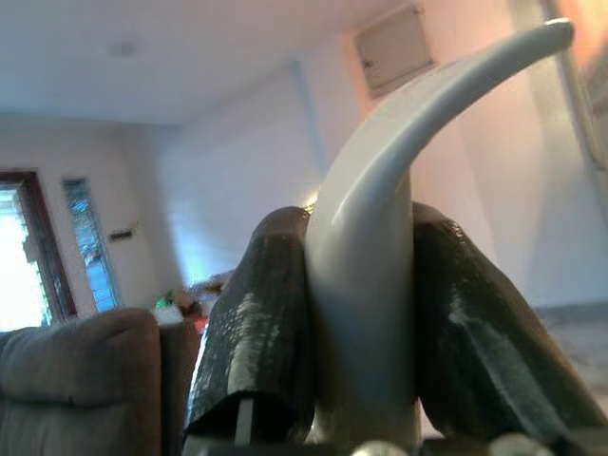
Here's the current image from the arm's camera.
Depth comparison of the spot at <418, 117> and the spot at <104, 379>: the farther is the spot at <104, 379>.
Measured from the camera, the spot at <382, 217> is 2.4 inches away.
The estimated depth of the spot at <415, 118> from the camera is 2.4 inches.
